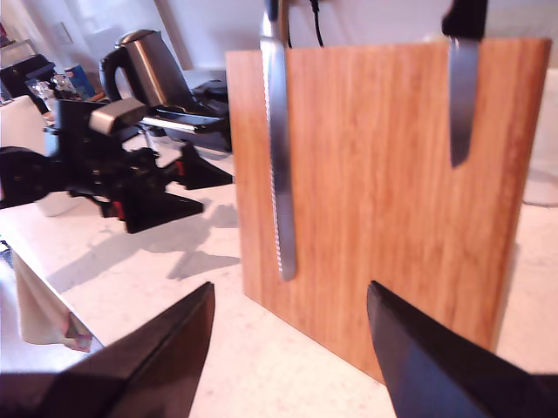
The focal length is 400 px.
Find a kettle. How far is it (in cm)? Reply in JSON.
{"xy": [146, 61], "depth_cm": 98.6}
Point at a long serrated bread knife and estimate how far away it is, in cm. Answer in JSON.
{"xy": [274, 38], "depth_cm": 32.0}
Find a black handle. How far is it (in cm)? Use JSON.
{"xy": [464, 21], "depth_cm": 22.1}
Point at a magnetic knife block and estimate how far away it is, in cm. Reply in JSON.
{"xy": [386, 213], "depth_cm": 30.4}
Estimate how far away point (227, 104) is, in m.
0.860
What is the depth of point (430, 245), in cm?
28.7
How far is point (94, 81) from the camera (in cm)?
166.1
